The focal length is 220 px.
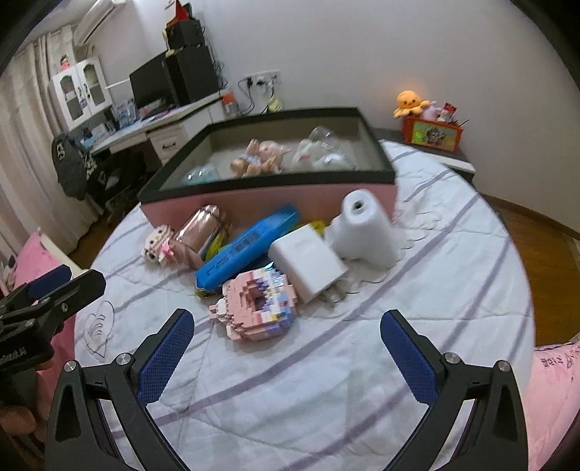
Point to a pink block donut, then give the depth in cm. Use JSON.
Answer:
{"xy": [257, 306], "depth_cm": 15.6}

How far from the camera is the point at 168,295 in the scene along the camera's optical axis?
0.619 ft

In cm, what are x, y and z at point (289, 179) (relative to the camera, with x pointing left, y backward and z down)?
(-0.3, -18.9, -6.0)

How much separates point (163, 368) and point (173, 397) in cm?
8.9

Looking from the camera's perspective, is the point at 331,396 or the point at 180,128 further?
the point at 180,128

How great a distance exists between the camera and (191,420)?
11.1 centimetres

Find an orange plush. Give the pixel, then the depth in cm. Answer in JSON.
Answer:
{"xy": [411, 103], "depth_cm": 82.2}

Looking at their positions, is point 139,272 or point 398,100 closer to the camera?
point 139,272

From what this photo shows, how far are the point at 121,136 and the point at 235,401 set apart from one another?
1706 mm

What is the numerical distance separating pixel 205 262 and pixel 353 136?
12.62 inches

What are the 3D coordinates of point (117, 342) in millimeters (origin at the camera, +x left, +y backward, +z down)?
(162, -156, 91)

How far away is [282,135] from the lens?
36.8cm

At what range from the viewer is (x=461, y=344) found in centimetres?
11.4

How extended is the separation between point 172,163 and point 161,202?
3.67 inches

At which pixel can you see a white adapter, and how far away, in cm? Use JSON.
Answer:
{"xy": [306, 263], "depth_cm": 16.0}

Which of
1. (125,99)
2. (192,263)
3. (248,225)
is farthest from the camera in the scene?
(125,99)

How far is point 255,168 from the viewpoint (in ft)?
0.826

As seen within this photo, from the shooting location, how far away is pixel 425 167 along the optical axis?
26.0 cm

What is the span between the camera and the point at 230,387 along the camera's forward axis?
0.422 feet

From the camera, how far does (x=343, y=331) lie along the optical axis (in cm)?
14.6

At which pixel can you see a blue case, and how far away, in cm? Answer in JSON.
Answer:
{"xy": [247, 248], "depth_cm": 17.8}

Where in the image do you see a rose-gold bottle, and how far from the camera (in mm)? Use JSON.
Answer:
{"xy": [201, 226], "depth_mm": 194}
